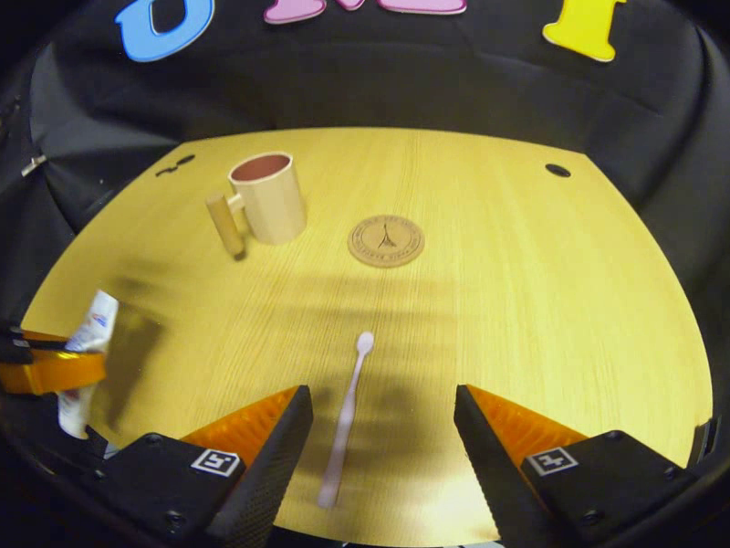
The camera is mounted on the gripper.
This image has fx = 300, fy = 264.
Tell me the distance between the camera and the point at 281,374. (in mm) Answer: 242
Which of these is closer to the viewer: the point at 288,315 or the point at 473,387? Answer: point at 473,387
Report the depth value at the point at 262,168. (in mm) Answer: 334
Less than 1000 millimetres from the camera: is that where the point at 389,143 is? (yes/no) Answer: Yes.
